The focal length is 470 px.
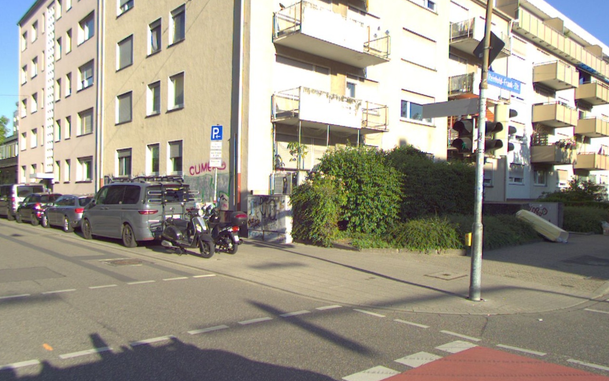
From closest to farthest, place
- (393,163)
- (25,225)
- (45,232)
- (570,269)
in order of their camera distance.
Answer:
(570,269) < (393,163) < (45,232) < (25,225)

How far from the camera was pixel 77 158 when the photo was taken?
95.2 feet

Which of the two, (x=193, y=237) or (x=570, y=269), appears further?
(x=193, y=237)

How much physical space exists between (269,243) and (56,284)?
7032mm

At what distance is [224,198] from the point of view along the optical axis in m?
17.3

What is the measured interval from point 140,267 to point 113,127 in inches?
683

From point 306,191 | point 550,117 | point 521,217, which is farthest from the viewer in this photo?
point 550,117

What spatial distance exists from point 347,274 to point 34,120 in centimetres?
3560

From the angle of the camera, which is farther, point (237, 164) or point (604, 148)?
point (604, 148)

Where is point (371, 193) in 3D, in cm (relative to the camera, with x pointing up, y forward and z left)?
(-10, 1424, -196)

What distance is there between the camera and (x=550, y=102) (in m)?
33.5

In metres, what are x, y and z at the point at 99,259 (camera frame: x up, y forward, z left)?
(-1.55, 10.78, 4.82)

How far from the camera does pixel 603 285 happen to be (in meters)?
9.13

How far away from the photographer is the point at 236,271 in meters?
9.42

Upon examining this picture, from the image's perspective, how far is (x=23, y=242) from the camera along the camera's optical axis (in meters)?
13.8

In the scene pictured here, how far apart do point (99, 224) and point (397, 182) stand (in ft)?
31.2

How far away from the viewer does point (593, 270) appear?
10385 millimetres

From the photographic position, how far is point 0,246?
12658 mm

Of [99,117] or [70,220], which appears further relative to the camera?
[99,117]

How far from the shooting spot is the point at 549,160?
36052mm

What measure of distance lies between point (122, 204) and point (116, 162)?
1192cm

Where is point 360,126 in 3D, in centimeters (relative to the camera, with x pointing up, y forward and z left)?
(237, 1853, -213)

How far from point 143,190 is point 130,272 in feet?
14.6
